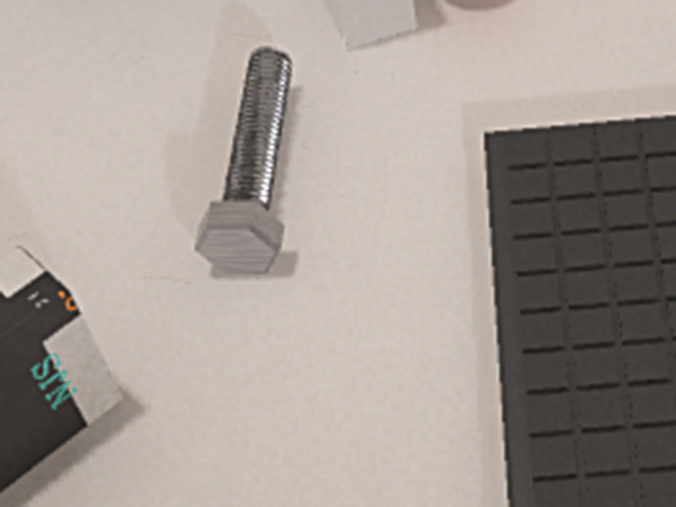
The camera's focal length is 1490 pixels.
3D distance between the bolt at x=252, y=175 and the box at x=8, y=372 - 13.9cm
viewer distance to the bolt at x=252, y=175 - 62.9cm
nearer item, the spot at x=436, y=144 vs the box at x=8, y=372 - the box at x=8, y=372
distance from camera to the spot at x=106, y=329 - 61.9cm
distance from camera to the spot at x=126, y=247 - 64.6cm
